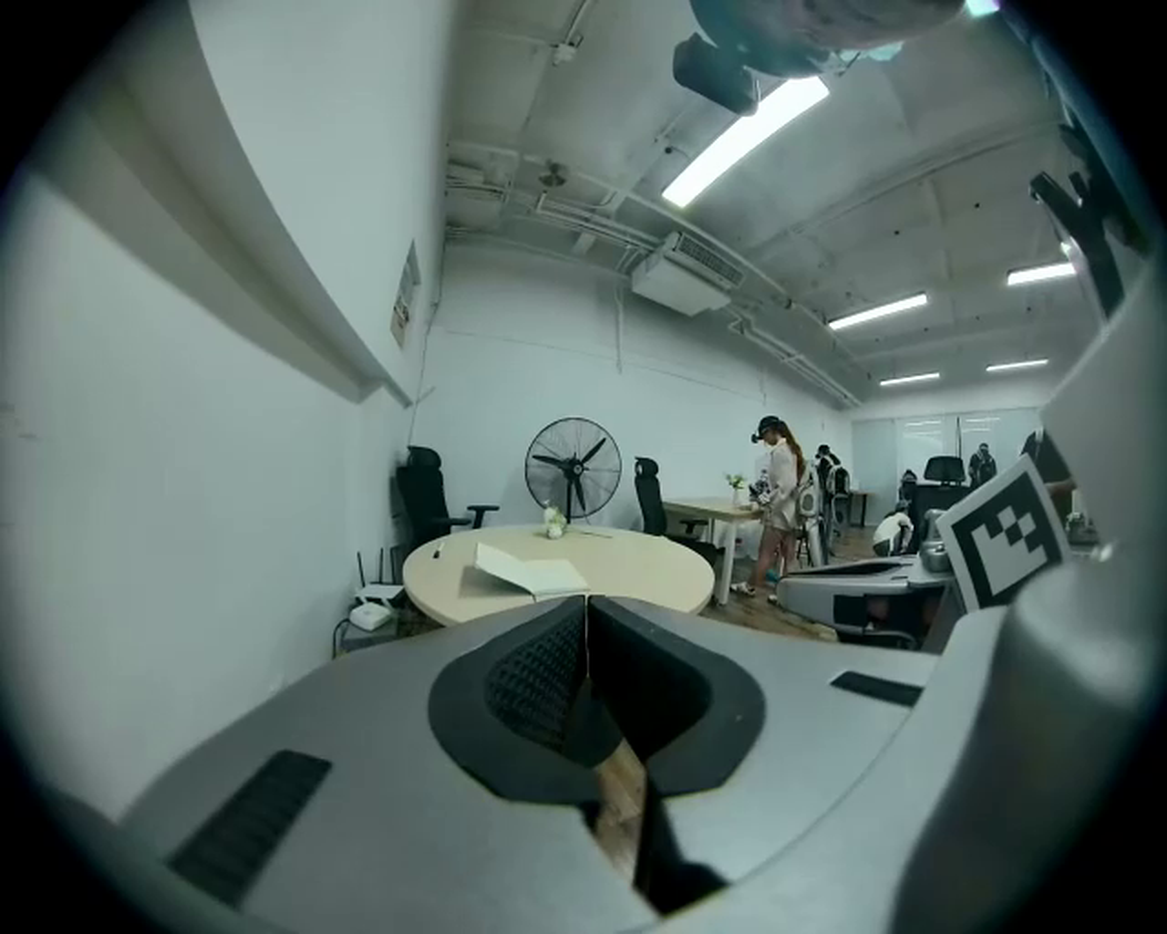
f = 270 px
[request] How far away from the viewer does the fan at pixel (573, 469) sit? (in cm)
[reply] Maybe 213.1 cm.
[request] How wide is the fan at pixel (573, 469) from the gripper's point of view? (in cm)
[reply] About 80.8 cm, judging by the image.
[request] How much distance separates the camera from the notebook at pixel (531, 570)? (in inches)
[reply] Close to 29.5 in.
